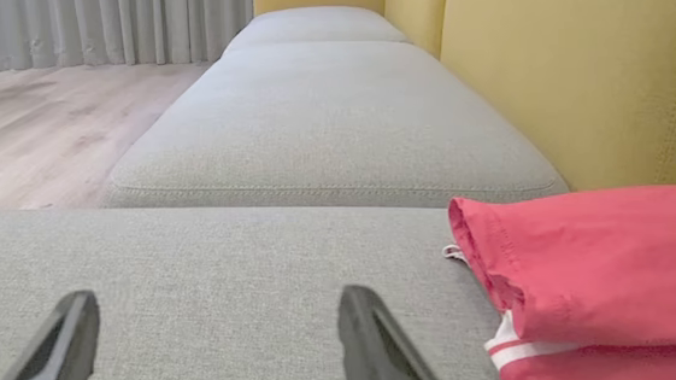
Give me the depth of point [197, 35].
363cm

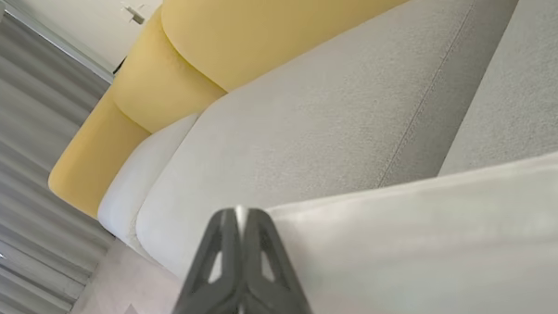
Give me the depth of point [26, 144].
307cm

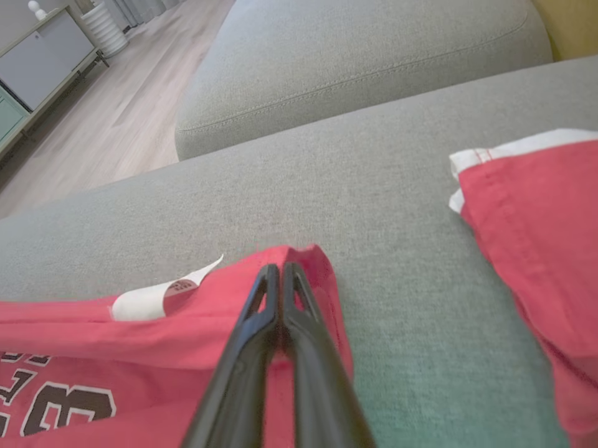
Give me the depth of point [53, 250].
31cm

